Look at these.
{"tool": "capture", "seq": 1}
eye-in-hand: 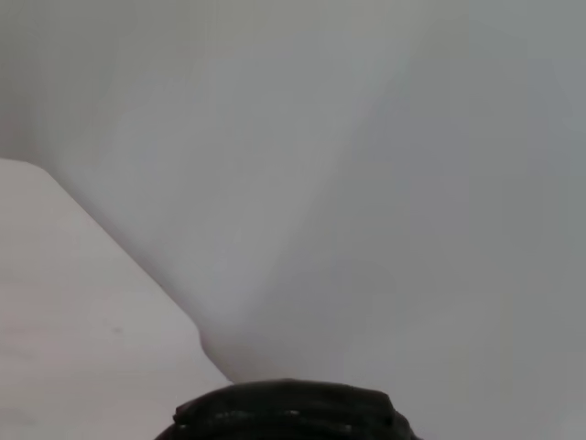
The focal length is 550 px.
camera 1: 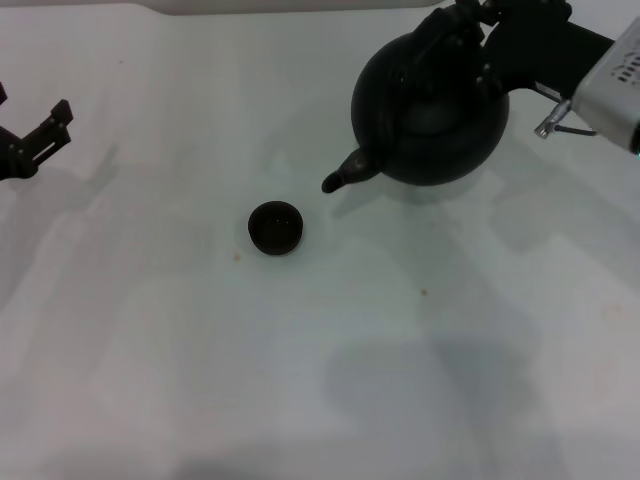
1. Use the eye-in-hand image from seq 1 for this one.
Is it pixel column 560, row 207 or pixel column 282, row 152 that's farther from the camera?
Pixel column 282, row 152.
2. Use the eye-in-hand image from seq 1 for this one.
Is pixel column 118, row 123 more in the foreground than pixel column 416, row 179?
No.
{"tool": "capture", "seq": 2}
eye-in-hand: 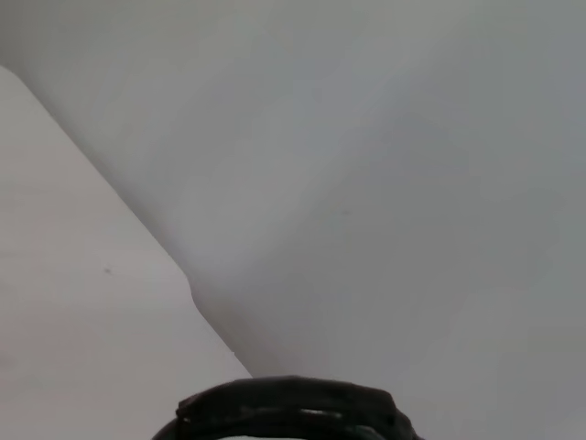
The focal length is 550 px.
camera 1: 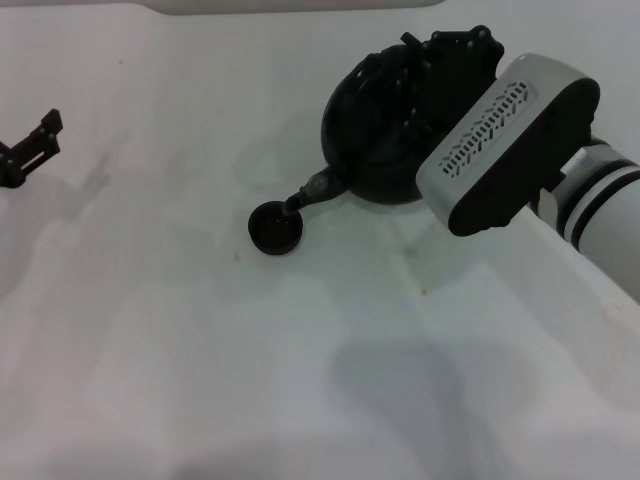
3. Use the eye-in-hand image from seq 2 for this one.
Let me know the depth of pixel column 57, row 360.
35.2 cm.
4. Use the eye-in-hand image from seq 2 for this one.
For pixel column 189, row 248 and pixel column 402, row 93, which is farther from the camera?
Pixel column 189, row 248.
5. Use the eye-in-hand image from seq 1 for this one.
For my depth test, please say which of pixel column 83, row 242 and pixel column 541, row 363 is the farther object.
Pixel column 83, row 242.
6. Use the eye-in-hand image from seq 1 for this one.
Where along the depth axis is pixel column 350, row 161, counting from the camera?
51.6 cm.
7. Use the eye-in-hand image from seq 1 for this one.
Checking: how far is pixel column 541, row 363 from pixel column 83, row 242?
49.9 cm.
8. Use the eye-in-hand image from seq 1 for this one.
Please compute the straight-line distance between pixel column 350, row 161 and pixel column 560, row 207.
18.6 cm.
